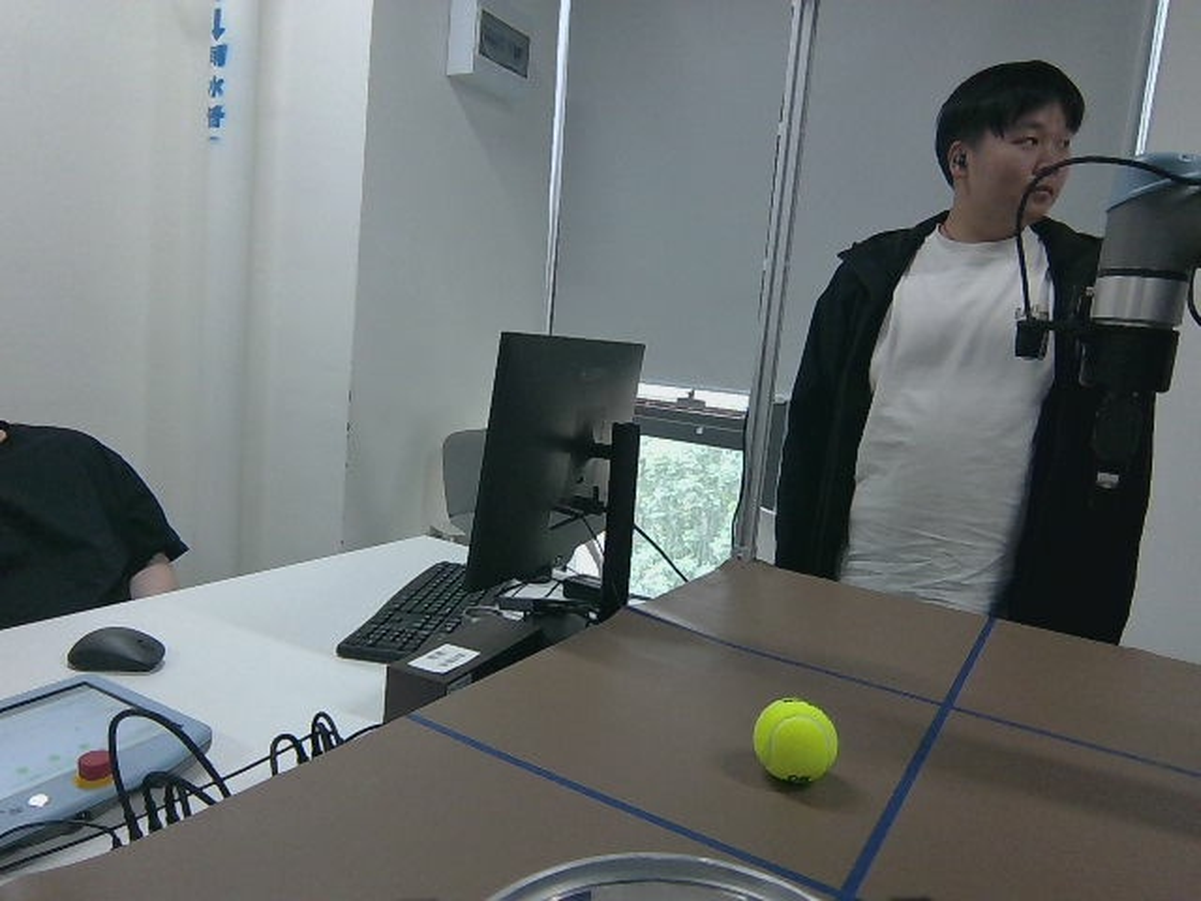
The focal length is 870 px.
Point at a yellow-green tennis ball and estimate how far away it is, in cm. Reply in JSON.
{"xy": [794, 733], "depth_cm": 71.6}
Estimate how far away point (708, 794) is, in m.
0.697
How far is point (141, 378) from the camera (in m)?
2.471
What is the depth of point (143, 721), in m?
0.869
